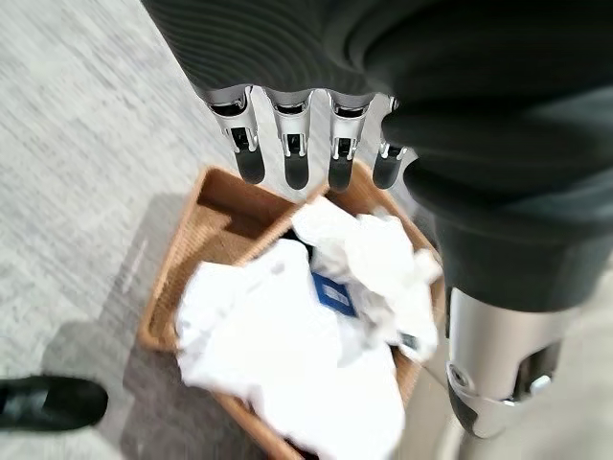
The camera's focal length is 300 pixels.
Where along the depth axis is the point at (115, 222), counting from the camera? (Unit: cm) 52 cm.
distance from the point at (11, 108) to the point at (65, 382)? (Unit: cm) Somewhere around 46 cm.
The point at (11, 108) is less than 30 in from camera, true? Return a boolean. True
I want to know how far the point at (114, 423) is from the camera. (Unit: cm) Around 43 cm.
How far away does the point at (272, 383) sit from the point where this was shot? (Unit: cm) 31 cm from the camera.
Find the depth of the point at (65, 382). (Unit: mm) Looks like 407 mm.
